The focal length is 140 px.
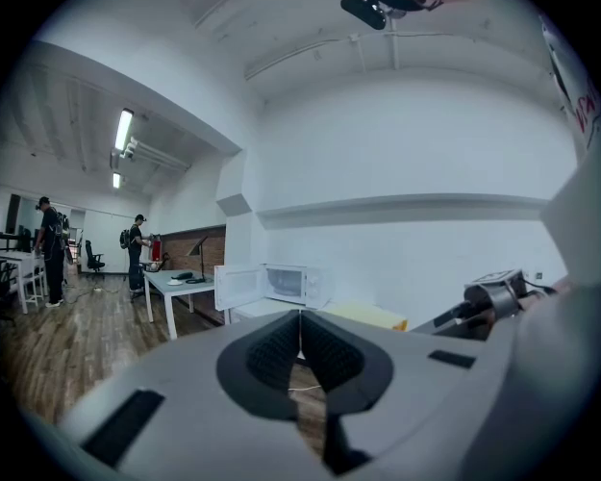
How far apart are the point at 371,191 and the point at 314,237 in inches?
22.73

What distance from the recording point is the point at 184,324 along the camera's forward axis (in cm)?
154.5

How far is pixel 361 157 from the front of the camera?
3.127ft

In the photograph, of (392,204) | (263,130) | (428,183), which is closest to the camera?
(428,183)

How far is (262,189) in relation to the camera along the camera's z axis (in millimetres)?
1348

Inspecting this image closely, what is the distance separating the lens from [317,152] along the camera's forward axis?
111.4cm

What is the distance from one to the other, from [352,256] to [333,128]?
43.98 inches

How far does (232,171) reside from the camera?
1326mm

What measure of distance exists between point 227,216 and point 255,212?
1.304 ft

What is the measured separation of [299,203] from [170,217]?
10.208 ft

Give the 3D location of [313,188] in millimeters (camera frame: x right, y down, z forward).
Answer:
(98, -416, 1106)

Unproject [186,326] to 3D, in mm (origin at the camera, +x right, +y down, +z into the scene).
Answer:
(-1572, 1183, 1520)

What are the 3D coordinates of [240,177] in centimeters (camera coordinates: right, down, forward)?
(-56.1, -59.2, 124.7)

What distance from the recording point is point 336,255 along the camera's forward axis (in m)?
1.138

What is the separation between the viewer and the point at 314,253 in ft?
3.995

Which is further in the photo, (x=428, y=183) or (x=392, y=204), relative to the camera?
(x=392, y=204)

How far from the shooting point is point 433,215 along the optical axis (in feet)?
2.770

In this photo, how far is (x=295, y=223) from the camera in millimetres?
1330

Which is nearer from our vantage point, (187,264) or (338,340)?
(338,340)

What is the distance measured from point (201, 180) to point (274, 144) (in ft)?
5.068

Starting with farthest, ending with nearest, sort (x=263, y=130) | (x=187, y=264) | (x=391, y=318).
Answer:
(x=187, y=264), (x=263, y=130), (x=391, y=318)

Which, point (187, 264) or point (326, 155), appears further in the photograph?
point (187, 264)

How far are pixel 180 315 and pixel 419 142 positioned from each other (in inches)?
138.89
